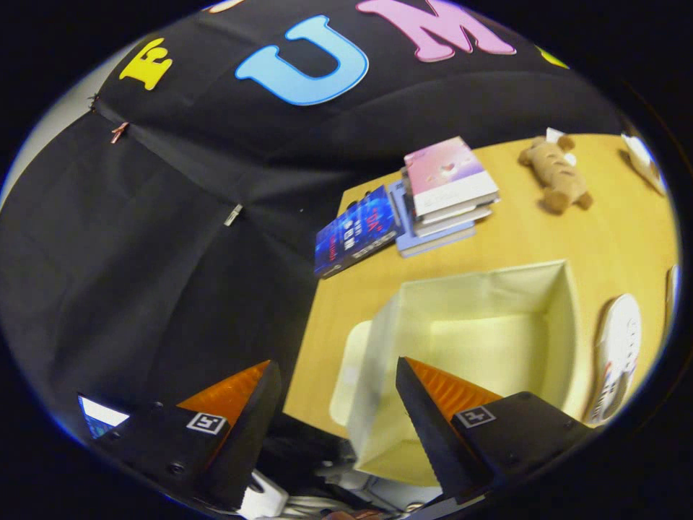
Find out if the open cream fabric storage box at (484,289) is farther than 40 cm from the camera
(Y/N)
N.
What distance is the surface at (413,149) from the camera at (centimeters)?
Looks like 65 cm.
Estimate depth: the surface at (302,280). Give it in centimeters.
It's about 105 cm away.
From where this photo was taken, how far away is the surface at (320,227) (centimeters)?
About 102 cm from the camera.
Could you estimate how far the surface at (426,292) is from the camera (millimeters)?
Around 277 mm.
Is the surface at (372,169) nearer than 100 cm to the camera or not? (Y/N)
Y.
